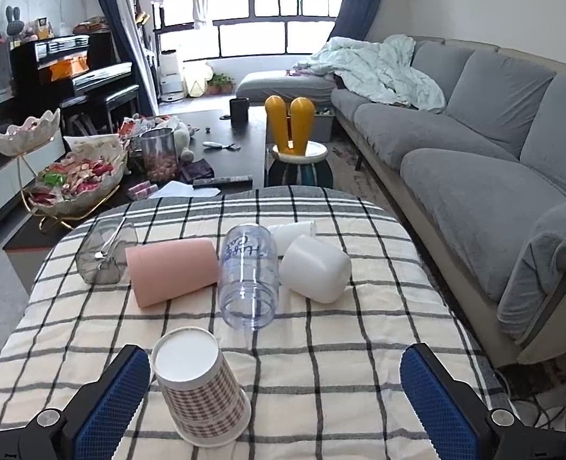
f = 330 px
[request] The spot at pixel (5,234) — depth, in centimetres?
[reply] About 148.3 centimetres.
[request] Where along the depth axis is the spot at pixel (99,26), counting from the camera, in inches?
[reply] About 101.5 inches.
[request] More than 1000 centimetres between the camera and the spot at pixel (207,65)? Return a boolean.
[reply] False
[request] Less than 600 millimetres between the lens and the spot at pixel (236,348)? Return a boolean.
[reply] True
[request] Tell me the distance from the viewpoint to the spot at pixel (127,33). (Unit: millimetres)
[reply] About 2748 millimetres.
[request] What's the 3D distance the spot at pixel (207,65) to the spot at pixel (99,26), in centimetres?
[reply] About 188.6 centimetres.
